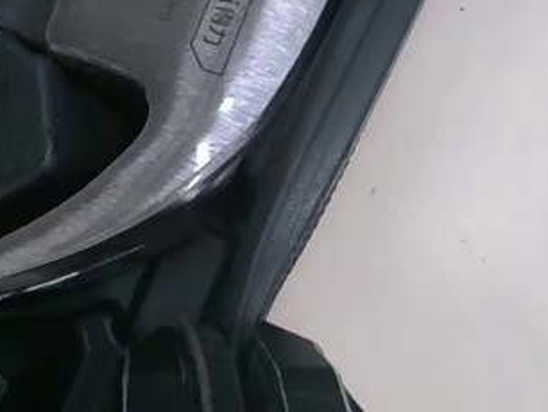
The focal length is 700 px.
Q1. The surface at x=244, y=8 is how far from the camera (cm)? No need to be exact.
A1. 9 cm

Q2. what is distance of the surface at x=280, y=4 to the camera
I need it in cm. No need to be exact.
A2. 9 cm

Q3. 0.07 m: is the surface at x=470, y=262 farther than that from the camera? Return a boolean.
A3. True

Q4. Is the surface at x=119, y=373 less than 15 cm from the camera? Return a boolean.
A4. True

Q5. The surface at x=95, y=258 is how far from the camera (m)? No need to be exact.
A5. 0.09 m

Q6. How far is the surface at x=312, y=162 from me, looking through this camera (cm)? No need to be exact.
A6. 9 cm

